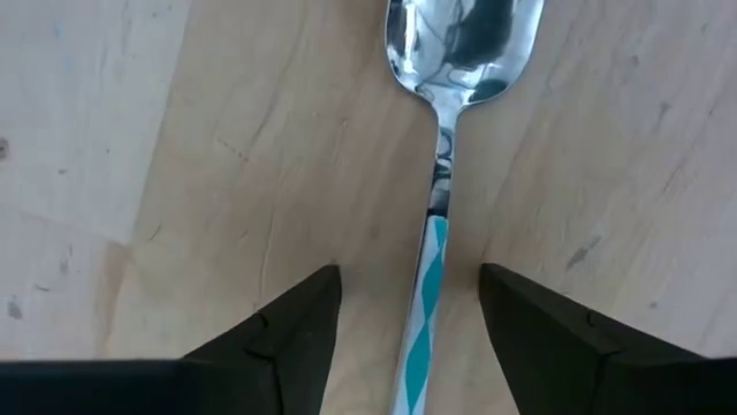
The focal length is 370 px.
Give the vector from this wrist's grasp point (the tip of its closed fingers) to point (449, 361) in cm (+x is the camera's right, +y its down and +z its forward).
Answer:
(1.3, 2.6, 0.2)

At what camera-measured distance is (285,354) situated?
0.062 m

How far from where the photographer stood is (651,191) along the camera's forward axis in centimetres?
10.2

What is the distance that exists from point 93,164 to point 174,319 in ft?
0.153

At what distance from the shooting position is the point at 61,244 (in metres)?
0.099

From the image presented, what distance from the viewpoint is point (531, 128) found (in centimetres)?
9.7

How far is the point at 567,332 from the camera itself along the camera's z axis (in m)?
0.066

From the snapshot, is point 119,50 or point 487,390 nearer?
point 119,50

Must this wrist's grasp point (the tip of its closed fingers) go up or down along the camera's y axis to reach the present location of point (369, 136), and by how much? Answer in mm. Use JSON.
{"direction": "up", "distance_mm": 38}

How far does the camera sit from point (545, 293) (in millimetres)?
83

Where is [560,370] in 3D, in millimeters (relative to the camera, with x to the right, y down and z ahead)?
(35, 29, 68)

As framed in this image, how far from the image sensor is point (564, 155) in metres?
0.099

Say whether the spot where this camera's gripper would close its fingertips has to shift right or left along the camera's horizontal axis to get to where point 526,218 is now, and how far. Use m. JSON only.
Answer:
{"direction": "right", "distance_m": 0.033}

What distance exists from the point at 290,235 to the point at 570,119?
0.262 feet

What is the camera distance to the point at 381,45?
0.091m

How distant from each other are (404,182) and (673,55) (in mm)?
75

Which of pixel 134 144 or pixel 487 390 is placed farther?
pixel 487 390

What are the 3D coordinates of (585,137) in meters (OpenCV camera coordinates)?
(0.057, -0.019, 0.098)

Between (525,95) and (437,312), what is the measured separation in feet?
0.203

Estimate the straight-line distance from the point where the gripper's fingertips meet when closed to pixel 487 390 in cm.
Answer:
4.4

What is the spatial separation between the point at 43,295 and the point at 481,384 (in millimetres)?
128

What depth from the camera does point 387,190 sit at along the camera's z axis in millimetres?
99

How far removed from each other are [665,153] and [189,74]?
0.411ft

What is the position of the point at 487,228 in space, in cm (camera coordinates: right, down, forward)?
(3.2, 0.5, 10.2)
